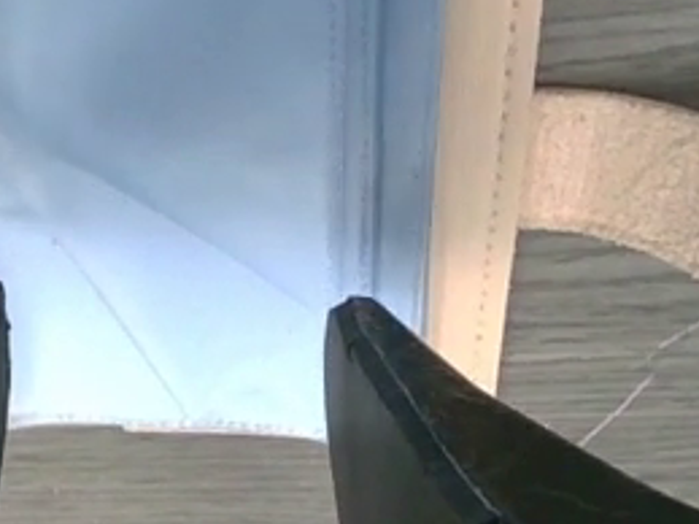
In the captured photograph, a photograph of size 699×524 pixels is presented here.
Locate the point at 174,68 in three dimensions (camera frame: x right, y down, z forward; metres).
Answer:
(-0.023, -0.025, 0.148)

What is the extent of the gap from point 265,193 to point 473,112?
0.030 metres

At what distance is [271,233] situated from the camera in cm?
16.3

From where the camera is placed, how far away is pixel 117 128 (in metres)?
0.153

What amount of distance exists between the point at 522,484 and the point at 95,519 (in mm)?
140

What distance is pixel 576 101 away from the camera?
0.153 meters

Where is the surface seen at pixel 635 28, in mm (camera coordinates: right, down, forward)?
(34, -29, 147)

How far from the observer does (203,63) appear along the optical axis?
0.484 ft

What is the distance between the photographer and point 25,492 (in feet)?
0.684

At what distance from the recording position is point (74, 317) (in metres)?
0.174

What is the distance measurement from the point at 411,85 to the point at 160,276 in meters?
0.047

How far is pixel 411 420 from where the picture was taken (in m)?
0.102

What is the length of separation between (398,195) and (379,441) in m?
0.055

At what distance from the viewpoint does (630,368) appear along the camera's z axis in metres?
0.183

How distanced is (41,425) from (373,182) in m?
0.078

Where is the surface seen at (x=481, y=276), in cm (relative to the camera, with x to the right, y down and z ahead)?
(1.8, 0.2, 16.9)

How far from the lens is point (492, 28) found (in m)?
0.145
